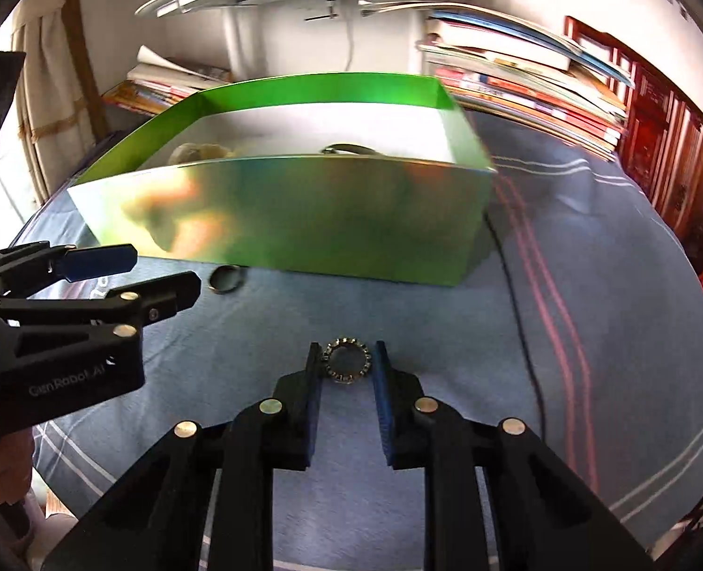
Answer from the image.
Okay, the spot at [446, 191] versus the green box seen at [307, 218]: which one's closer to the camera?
spot at [446, 191]
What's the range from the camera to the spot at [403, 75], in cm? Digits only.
22.2
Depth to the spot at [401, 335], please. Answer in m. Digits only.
0.138
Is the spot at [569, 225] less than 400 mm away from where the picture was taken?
yes
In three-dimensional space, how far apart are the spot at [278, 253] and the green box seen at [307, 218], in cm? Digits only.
3.4
